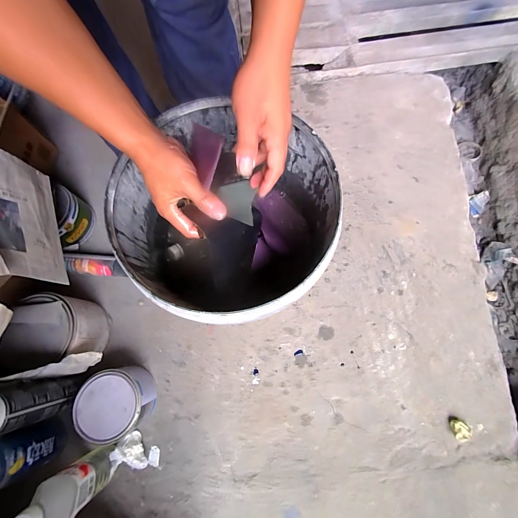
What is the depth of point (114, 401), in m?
0.513
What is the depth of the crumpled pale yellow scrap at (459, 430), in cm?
56.0
